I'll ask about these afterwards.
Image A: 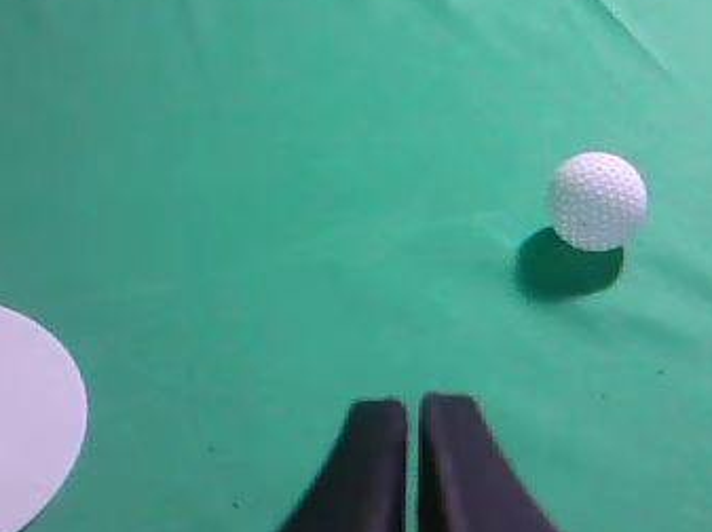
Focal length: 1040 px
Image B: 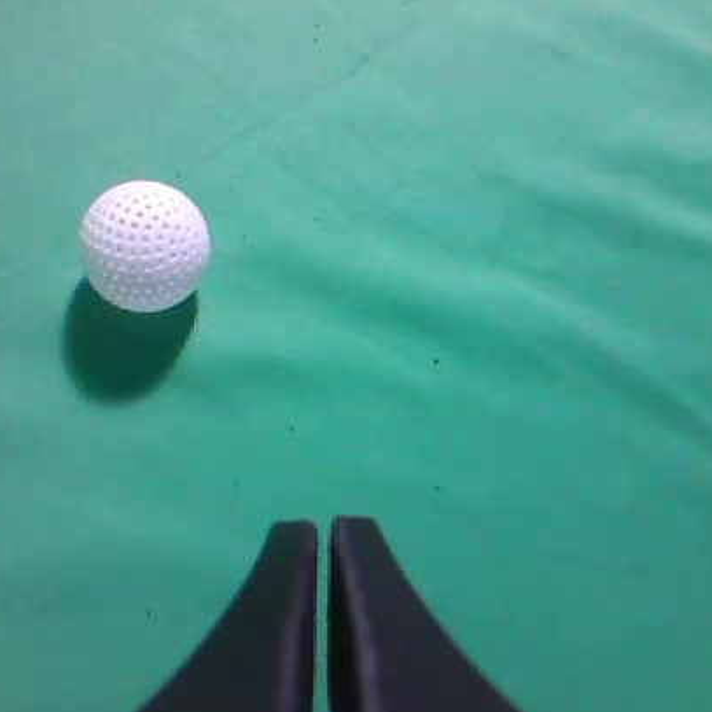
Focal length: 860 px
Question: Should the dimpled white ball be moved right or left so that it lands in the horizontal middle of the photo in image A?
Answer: Left.

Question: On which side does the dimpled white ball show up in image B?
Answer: Left.

